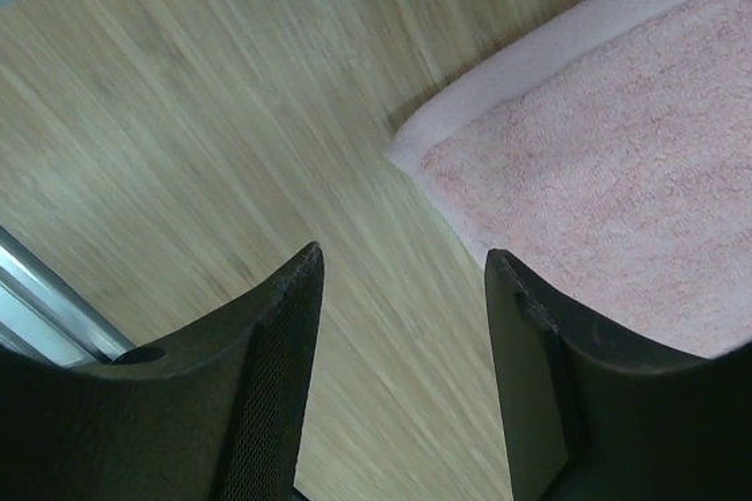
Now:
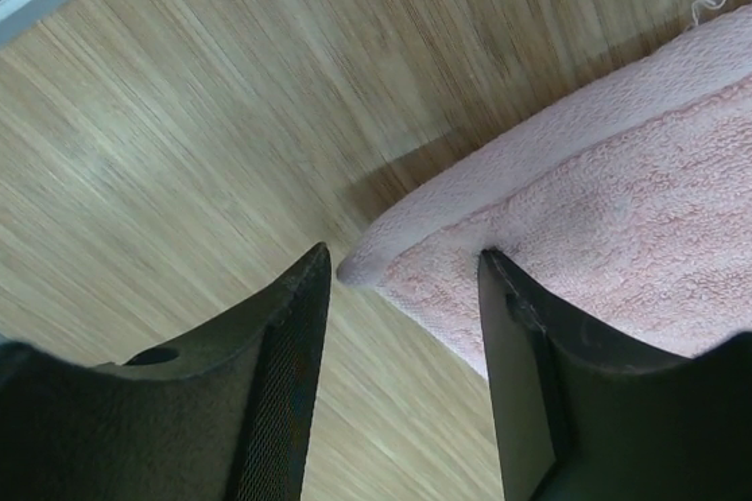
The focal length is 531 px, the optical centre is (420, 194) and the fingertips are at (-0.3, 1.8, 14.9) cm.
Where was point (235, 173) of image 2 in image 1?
[291, 68]
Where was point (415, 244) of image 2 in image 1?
[444, 136]
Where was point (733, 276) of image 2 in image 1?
[703, 173]
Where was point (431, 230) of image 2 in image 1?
[459, 122]
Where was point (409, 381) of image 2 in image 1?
[418, 296]
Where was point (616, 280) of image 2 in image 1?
[610, 180]
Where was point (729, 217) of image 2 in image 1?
[698, 116]
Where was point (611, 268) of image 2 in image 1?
[605, 167]
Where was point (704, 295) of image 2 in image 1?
[681, 192]
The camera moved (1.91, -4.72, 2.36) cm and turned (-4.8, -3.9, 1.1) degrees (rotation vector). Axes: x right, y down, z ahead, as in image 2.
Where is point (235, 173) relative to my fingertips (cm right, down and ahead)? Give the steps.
Same point in image 1: (291, 68)
Lens distortion: small
Corrected for the turn = (291, 68) rotated by (4.8, 3.9, -1.1) degrees = (323, 24)
Shift in y = 24 − 173 = -149 px
Pixels from centre = 24 − 194 = -170 px
Depth = (focal length × move down − pixels from centre × move ahead) / shift = (531 × (-4.72) − (-170) × 2.36) / (-149) = (-2506.32 − (-401.2)) / (-149) = -2105.12 / (-149) = 14.1 cm
Right of the camera = (x − centre x) × depth / focal length = (235 − 420) × 14.1 / 531 = -4.9 cm
Down from the camera = (y − centre y) × depth / focal length = (173 − 194) × 14.1 / 531 = -0.6 cm
Offset = (right, down, depth) − fingertips = (-4.9, -0.6, 14.1) − (-0.3, 1.8, 14.9) = (-4.6, -2.4, -0.8) cm
Between the fingers? no
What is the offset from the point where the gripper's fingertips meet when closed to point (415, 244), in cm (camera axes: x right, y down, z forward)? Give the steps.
Same point in image 1: (444, 136)
Lens distortion: small
Corrected for the turn = (444, 136) rotated by (4.8, 3.9, -1.1) degrees = (479, 89)
Shift in y = 89 − 244 = -155 px
Pixels from centre = 89 − 194 = -105 px
Depth = (focal length × move down − pixels from centre × move ahead) / shift = (531 × (-4.72) − (-105) × 2.36) / (-155) = (-2506.32 − (-247.8)) / (-155) = -2258.52 / (-155) = 14.6 cm
Right of the camera = (x − centre x) × depth / focal length = (415 − 420) × 14.6 / 531 = -0.1 cm
Down from the camera = (y − centre y) × depth / focal length = (244 − 194) × 14.6 / 531 = 1.4 cm
Offset = (right, down, depth) − fingertips = (-0.1, 1.4, 14.6) − (-0.3, 1.8, 14.9) = (0.2, -0.4, -0.3) cm
Between the fingers? yes
